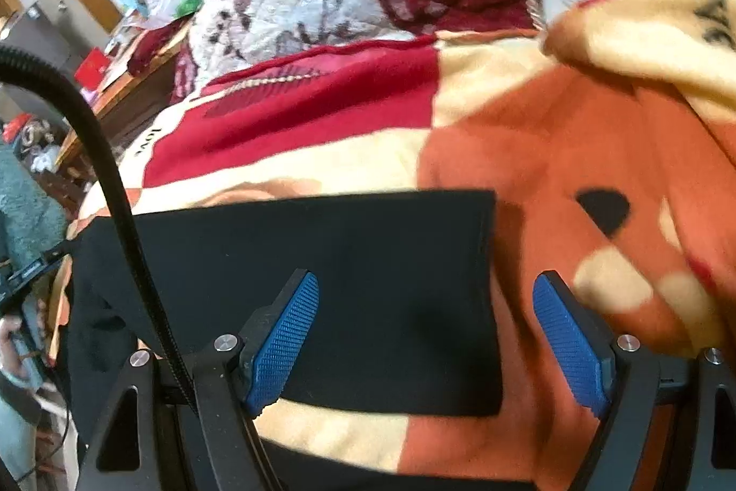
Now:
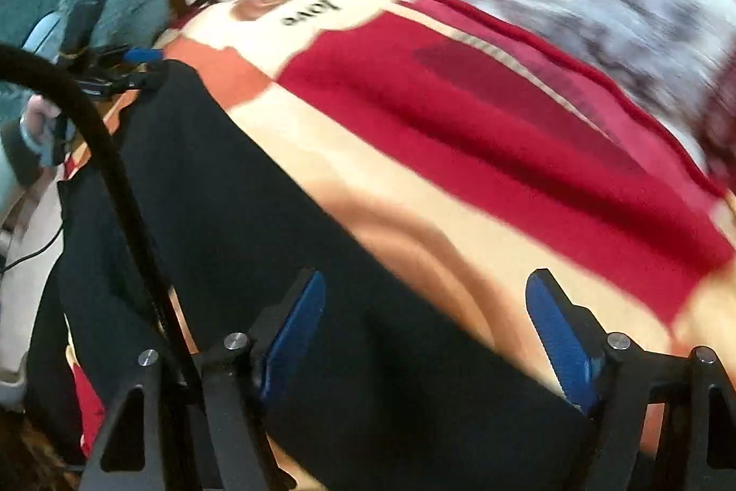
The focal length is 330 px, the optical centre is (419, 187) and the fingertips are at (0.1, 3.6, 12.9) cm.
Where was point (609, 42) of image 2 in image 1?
[308, 27]
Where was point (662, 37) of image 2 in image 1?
out of view
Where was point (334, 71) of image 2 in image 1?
[171, 156]
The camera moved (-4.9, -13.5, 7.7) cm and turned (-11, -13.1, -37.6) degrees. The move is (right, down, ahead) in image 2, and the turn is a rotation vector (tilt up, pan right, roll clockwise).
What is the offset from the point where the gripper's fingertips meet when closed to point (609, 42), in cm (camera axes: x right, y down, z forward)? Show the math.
Same point in image 1: (308, 27)
Lens distortion: too large to triangulate
Depth ≈ 20.4 cm
Right of the camera ≈ 14.6 cm
Down from the camera ≈ -11.1 cm
From the fingertips = (right, down, depth) - fingertips = (14.6, -11.1, 20.4) - (0.1, 3.6, 12.9) = (14.5, -14.7, 7.5) cm
Between the fingers? no
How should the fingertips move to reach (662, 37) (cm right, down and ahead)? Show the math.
Same point in image 1: out of view, so can't triangulate
Depth ≈ 17.6 cm
Right of the camera ≈ 18.0 cm
Down from the camera ≈ -11.2 cm
From the fingertips = (right, down, depth) - fingertips = (18.0, -11.2, 17.6) - (0.1, 3.6, 12.9) = (17.9, -14.8, 4.7) cm
Between the fingers? no
